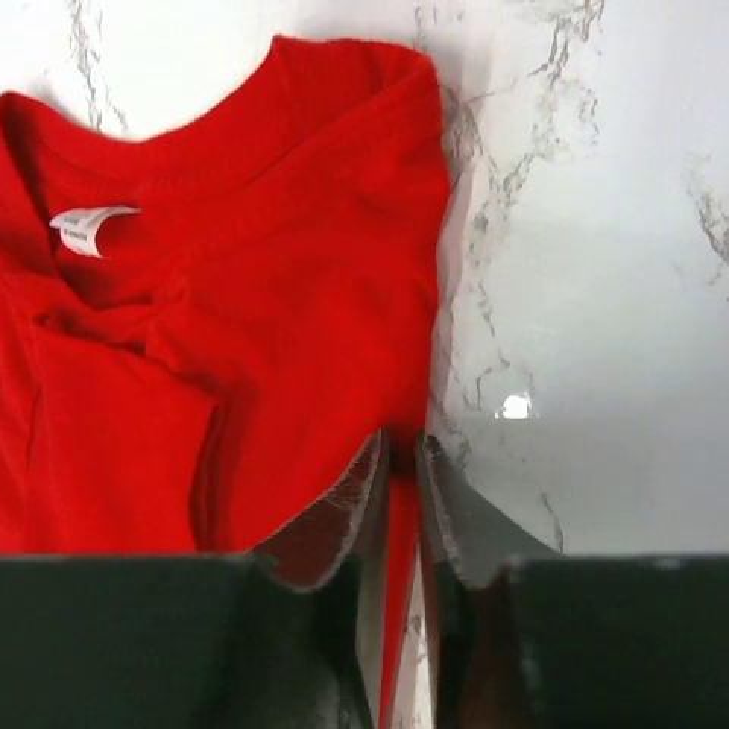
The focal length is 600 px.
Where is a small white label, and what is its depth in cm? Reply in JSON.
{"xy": [76, 224], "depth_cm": 20.0}
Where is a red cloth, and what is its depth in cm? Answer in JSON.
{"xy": [172, 391], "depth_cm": 18.6}
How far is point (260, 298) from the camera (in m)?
0.170
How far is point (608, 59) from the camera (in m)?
0.126
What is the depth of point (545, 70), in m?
0.133
